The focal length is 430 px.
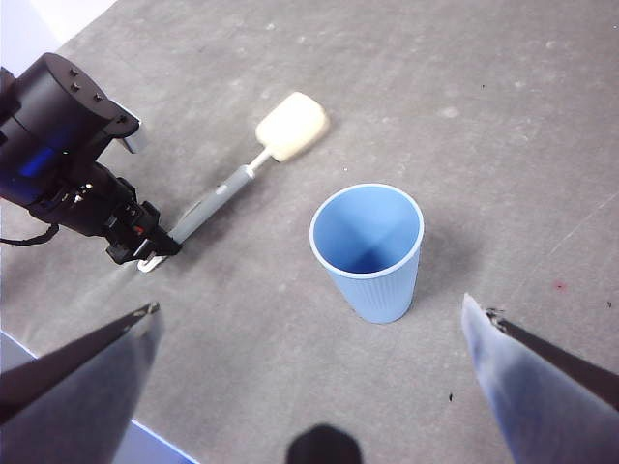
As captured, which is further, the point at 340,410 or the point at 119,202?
the point at 119,202

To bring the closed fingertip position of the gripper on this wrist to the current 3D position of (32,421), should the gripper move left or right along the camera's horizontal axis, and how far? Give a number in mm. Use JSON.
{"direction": "left", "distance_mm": 50}

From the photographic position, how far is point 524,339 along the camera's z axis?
106mm

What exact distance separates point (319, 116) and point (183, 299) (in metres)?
0.259

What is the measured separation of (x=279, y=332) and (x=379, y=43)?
1.400 ft

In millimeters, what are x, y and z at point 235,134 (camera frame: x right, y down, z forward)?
(-105, -124, 562)

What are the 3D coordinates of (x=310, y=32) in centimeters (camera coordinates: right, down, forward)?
(-1.0, -29.9, 65.9)

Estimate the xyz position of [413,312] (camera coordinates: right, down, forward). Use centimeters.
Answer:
(8.2, 7.1, 37.5)

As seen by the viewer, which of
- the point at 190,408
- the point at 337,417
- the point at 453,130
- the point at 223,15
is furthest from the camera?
the point at 223,15

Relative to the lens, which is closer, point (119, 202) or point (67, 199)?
point (67, 199)

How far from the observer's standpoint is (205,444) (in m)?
0.352

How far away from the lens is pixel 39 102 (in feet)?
0.961

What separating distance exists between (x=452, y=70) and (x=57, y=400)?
1.810ft

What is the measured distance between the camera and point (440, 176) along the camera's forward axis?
0.450 meters

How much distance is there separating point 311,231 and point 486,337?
0.649ft

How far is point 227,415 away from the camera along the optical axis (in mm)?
361

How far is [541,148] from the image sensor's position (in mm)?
437

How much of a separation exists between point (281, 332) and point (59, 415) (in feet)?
1.031

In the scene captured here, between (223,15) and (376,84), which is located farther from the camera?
(223,15)

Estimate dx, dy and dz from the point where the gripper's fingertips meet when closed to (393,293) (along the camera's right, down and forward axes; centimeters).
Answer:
(5.6, 2.0, 18.5)

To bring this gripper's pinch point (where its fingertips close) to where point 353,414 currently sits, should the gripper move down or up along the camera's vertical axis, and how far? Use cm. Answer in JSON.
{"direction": "down", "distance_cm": 11.7}

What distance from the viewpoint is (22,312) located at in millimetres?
471

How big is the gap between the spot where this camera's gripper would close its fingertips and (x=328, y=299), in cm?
26.9

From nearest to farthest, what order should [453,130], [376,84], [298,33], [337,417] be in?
[337,417], [453,130], [376,84], [298,33]

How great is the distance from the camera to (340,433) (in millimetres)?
333

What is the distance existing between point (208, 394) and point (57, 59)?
28.4 centimetres

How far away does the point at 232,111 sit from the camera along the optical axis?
1.941ft
